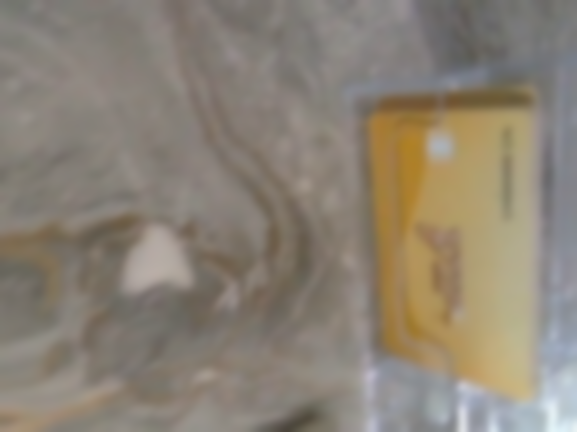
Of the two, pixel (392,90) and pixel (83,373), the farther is pixel (392,90).
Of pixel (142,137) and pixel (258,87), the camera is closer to pixel (142,137).
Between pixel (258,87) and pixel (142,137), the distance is 4 cm.
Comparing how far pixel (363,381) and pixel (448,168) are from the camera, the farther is pixel (363,381).
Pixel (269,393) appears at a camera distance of 19 cm.
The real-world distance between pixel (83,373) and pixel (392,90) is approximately 14 cm.
